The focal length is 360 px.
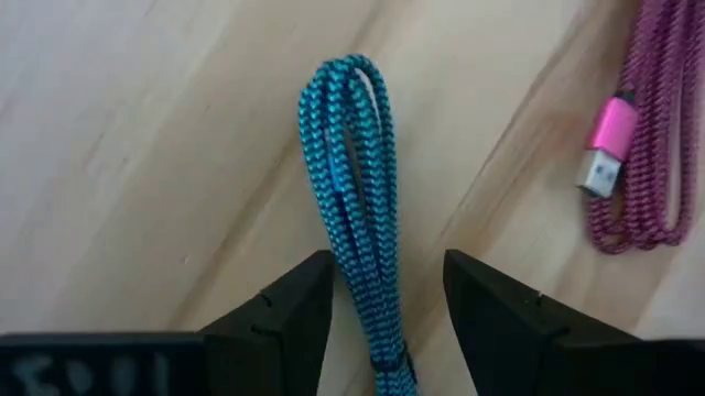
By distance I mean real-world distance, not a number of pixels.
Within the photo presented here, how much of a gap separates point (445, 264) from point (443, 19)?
8.8 centimetres

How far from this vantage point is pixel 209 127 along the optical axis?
4.52 inches

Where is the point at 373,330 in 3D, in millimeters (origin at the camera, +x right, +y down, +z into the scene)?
(6, 41, 114)

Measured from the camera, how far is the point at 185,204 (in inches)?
4.49

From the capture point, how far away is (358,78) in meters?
0.105

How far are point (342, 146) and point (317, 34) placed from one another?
4.4 cm

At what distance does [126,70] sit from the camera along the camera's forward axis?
10.8 centimetres

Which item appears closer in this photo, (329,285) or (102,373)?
(102,373)

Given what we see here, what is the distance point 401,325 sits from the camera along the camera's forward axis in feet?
0.390

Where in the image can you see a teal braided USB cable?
[351, 165]

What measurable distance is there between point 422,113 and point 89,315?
0.414 ft

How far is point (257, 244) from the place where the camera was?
0.396 ft

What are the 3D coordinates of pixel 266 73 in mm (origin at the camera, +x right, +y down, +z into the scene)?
(-30, -43, 119)

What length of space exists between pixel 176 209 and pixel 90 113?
0.037 meters

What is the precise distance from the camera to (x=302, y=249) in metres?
0.122

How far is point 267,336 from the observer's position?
59 mm

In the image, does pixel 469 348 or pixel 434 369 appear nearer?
pixel 469 348

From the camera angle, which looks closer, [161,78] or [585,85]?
[161,78]
